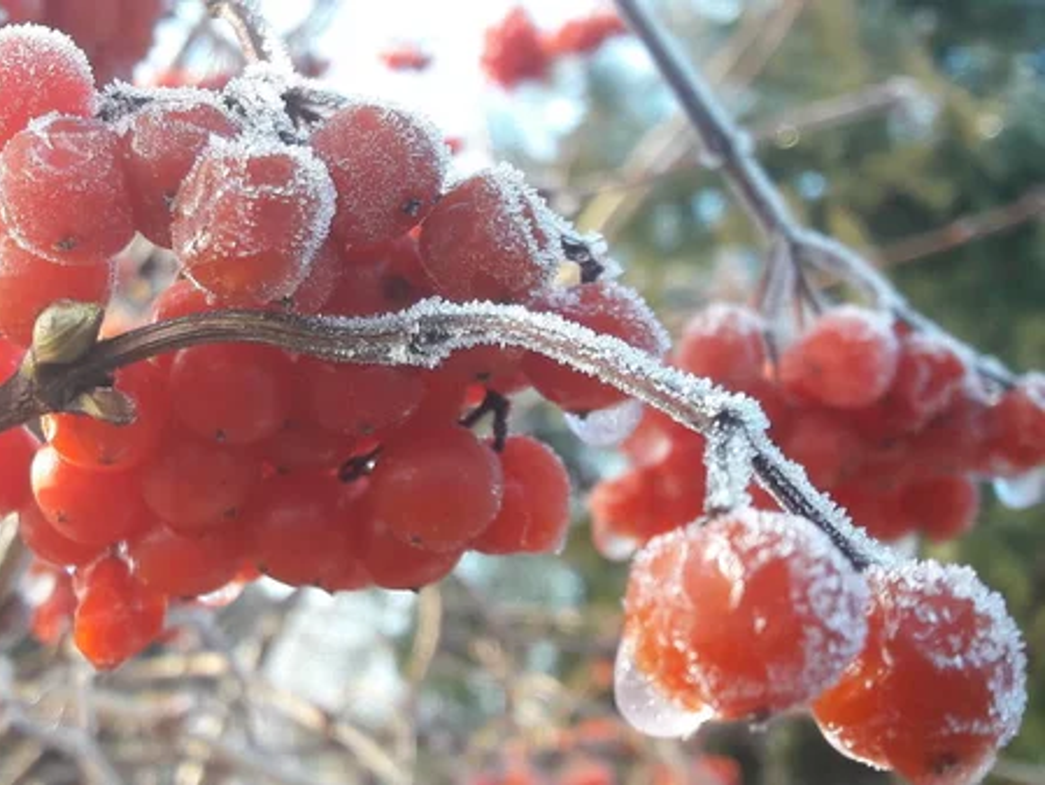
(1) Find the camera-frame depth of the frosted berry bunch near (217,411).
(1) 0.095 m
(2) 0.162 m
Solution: 1
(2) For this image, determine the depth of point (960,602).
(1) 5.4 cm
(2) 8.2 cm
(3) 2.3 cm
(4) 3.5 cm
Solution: 2
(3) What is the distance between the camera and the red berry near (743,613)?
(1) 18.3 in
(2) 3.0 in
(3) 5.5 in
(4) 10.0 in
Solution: 2
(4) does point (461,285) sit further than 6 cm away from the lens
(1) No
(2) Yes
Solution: 2
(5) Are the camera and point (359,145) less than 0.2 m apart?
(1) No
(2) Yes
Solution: 2
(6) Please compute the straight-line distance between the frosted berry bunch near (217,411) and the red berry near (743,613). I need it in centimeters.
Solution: 3.2 cm
